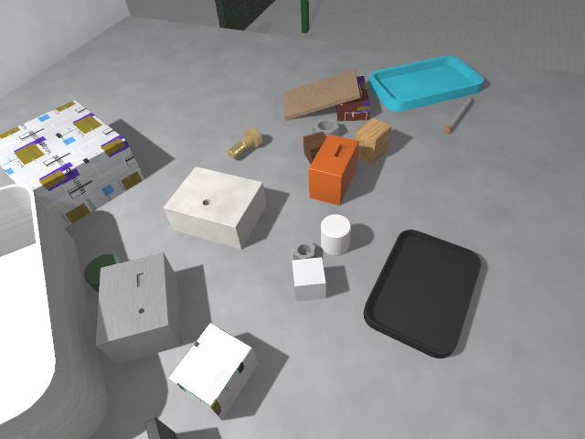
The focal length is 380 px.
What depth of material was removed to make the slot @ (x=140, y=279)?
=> 0.3 cm
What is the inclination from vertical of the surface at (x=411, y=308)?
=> 90 degrees
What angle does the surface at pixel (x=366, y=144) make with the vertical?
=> 0 degrees
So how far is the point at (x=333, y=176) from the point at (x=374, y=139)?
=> 10.3 cm
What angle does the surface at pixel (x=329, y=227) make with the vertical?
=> 90 degrees
